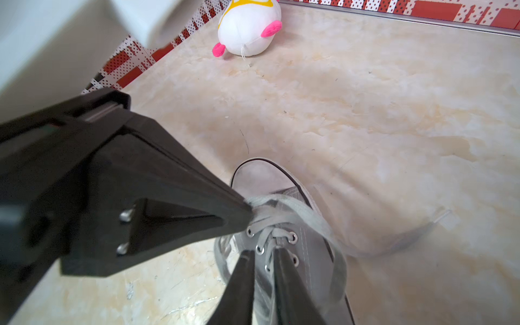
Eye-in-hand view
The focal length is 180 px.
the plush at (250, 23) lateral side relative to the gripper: Left
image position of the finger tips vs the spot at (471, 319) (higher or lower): Higher
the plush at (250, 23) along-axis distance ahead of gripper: 12.5 in
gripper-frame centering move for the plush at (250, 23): 0.9 in to the left / 5.7 in up
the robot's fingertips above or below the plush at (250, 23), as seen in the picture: Below
